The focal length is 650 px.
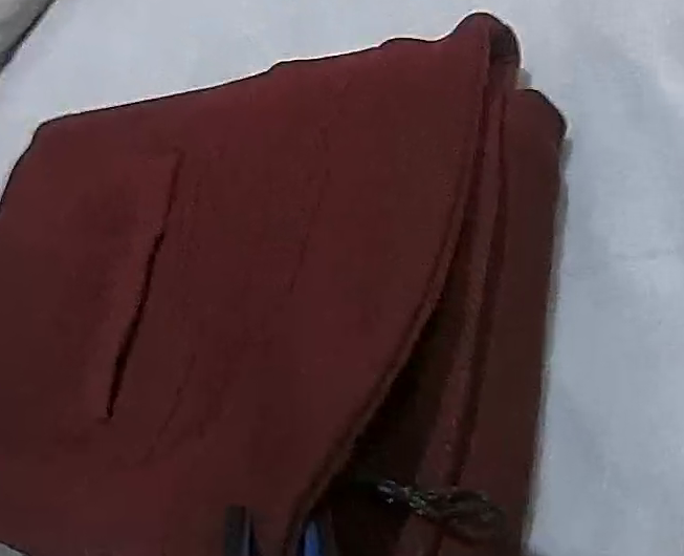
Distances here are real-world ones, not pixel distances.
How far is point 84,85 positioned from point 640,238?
1.667 feet

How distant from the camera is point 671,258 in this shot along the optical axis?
17.8 cm

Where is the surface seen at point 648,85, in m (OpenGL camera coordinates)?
(0.111, 0.072, -0.207)

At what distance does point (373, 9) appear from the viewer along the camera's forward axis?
0.33m

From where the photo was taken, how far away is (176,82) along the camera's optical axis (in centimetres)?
43.2

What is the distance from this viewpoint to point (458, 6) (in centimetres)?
29.1

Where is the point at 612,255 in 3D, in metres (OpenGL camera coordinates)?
(0.085, 0.009, -0.191)

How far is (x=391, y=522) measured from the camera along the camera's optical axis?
14.1cm

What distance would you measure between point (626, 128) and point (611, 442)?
10.7 cm

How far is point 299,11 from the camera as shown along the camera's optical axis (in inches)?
14.90

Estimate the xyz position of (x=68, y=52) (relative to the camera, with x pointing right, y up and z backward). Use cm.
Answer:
(-27.9, 24.7, -61.0)

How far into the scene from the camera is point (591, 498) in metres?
0.16

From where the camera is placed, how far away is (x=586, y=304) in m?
0.19

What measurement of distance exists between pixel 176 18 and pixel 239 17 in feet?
0.30

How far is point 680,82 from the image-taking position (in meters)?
0.20
